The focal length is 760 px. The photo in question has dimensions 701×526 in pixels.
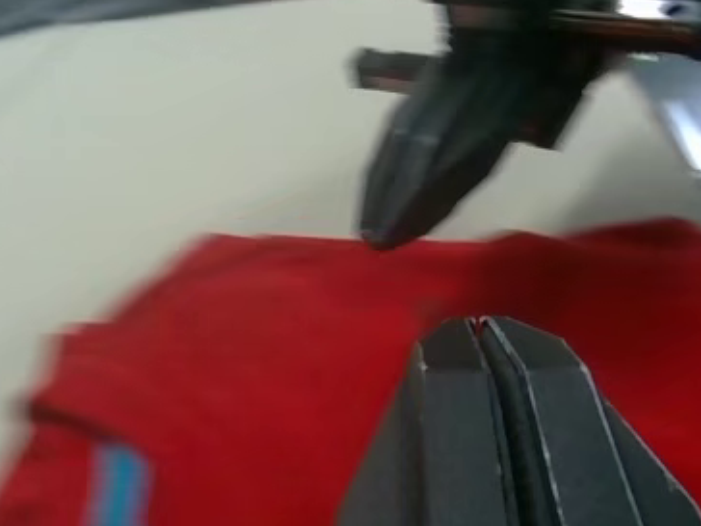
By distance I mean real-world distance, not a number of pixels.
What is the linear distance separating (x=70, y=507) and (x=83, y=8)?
812 mm

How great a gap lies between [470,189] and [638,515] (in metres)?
0.161

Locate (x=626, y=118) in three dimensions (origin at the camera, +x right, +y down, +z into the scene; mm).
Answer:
(135, -70, 364)

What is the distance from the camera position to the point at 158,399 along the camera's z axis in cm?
22.2

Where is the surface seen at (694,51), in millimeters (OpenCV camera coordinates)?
(91, -56, 196)

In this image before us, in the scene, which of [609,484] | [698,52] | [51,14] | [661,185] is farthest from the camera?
[51,14]

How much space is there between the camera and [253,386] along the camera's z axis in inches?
8.70

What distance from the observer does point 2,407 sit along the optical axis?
0.798 feet

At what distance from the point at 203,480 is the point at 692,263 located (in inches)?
6.35

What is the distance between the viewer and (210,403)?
218 mm

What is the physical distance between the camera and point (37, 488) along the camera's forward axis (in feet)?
0.673

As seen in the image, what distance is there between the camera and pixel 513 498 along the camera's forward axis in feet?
0.213

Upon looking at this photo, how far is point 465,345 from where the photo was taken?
0.083m

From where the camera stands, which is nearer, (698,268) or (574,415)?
(574,415)

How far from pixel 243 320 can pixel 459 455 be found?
0.611ft

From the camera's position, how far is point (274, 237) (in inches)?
11.50

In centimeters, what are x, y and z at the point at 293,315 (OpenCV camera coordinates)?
(-1.8, 1.7, 24.5)

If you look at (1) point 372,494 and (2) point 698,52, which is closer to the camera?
(1) point 372,494

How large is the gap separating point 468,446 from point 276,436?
0.144 meters

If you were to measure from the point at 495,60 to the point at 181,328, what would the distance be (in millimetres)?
129

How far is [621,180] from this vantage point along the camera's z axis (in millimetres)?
313

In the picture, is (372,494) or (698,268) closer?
(372,494)

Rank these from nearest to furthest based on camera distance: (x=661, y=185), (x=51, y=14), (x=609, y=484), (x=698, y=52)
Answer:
(x=609, y=484), (x=698, y=52), (x=661, y=185), (x=51, y=14)
